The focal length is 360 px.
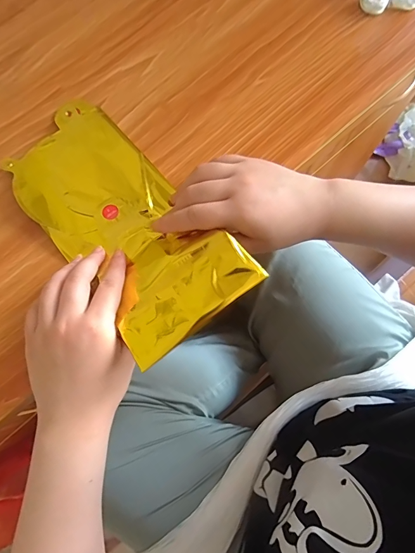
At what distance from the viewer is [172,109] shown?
1.240 feet

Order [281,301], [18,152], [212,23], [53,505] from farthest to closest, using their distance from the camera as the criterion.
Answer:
[281,301]
[212,23]
[18,152]
[53,505]

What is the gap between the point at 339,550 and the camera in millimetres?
254

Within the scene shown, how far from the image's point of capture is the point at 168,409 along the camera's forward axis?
1.543ft

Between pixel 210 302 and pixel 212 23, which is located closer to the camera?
pixel 210 302

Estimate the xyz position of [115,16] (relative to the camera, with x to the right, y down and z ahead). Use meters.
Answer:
(-0.102, -0.291, 0.417)

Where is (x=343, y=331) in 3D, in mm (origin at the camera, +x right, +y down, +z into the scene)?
(188, 76, 486)

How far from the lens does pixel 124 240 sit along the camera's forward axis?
34.7 cm

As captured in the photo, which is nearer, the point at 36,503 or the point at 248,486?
the point at 36,503

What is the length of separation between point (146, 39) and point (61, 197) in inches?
8.06

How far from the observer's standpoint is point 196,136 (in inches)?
14.58

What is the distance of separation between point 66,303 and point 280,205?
19.4cm

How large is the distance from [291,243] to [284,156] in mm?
104

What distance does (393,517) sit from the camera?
243 millimetres

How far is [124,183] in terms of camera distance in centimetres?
35.7

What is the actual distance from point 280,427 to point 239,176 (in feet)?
1.078

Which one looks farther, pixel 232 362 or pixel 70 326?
pixel 232 362

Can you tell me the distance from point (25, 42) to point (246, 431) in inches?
21.80

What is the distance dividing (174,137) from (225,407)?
1.260 ft

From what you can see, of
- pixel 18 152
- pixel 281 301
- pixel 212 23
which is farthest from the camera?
pixel 281 301

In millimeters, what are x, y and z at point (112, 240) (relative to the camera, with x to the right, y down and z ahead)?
(-91, -34, 347)

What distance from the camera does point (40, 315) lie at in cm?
29.1

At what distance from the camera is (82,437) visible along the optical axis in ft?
0.913
